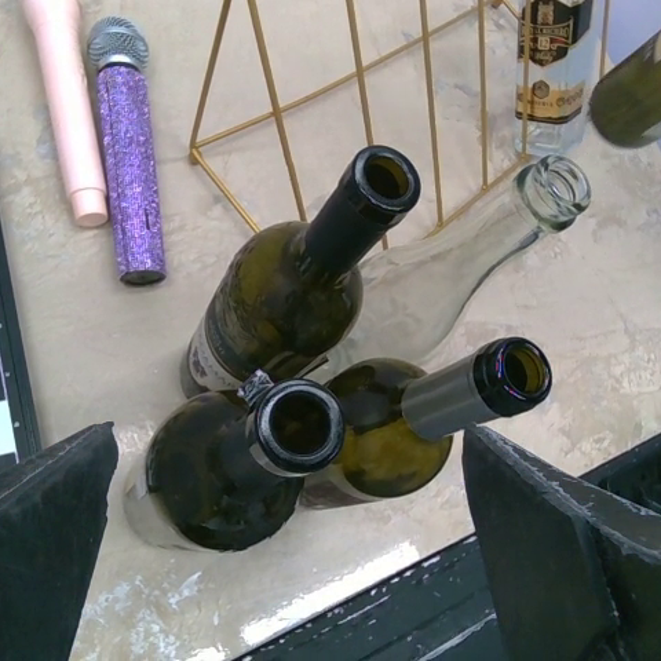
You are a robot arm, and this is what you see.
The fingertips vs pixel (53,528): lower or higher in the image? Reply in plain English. In the image, the fingertips appear higher than pixel (53,528).
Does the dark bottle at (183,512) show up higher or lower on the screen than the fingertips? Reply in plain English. The dark bottle at (183,512) is lower in the image.
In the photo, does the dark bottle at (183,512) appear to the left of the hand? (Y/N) Y.
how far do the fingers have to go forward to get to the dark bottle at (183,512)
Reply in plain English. 1.2 inches or so.
